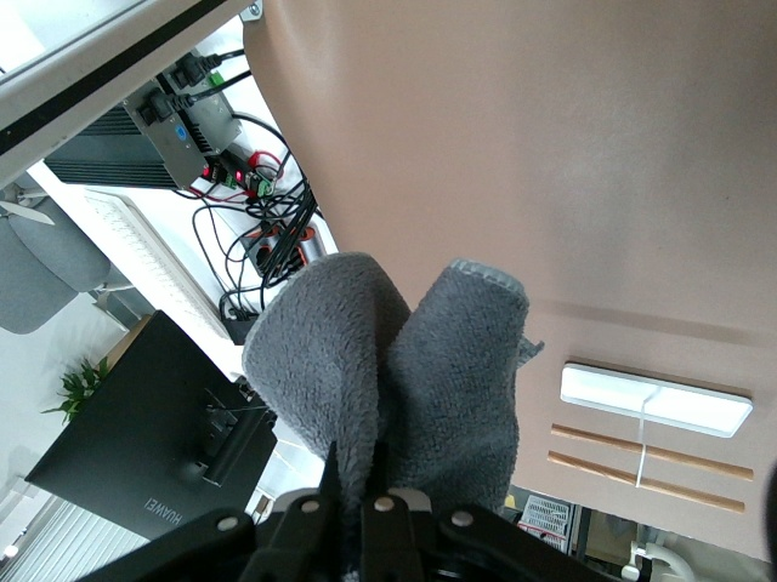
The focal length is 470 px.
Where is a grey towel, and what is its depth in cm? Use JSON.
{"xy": [355, 370], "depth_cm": 15.0}
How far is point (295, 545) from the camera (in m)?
0.10
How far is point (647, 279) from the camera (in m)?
0.47
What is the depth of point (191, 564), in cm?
9.7
